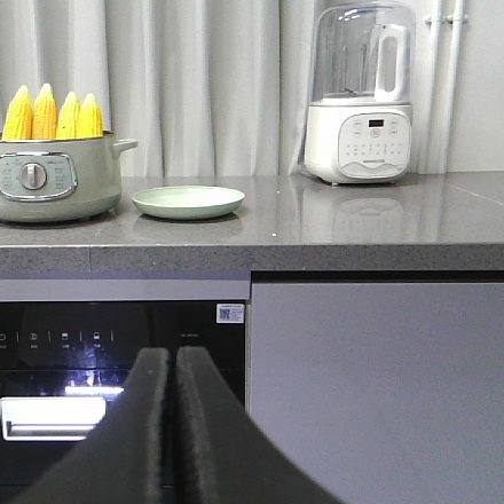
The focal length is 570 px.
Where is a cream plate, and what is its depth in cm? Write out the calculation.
Pixel: (186, 207)
Opposite edges: (134, 202), (241, 202)
Size in the image = 241 - 134 = 107 px
True size ≈ 17.5 cm
Depth = focal length · true size / size in the image = 570 · 17.5 / 107 = 93.2 cm
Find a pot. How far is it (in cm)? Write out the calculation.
Pixel: (30, 180)
Opposite edges: (45, 139), (45, 221)
Size in the image = 221 - 139 = 82 px
True size ≈ 12.4 cm
Depth = focal length · true size / size in the image = 570 · 12.4 / 82 = 86.2 cm
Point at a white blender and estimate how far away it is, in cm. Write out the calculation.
Pixel: (359, 117)
Opposite edges: (310, 90), (409, 94)
Size in the image = √((409 - 310)² + (94 - 90)²) = 99 px
True size ≈ 21.4 cm
Depth = focal length · true size / size in the image = 570 · 21.4 / 99 = 123.2 cm
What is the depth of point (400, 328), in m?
0.817
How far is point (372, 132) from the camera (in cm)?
114.8
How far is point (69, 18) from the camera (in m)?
1.312
